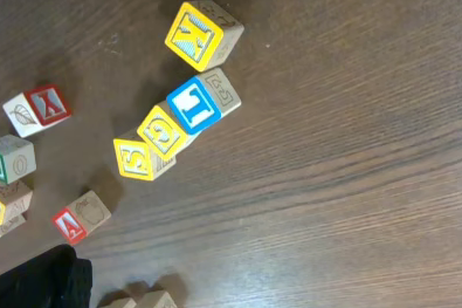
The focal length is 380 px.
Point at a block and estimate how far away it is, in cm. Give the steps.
Pixel: (38, 109)
Opposite edges: (28, 91), (46, 128)
Size in the image = √((46 - 28)² + (128 - 91)²) = 41 px
True size ≈ 3.2 cm
Distance from the camera = focal length × true size / size in the image = 380 × 3.2 / 41 = 29.7 cm
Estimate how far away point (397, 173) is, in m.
0.240
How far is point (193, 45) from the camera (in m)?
0.224
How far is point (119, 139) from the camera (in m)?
0.271
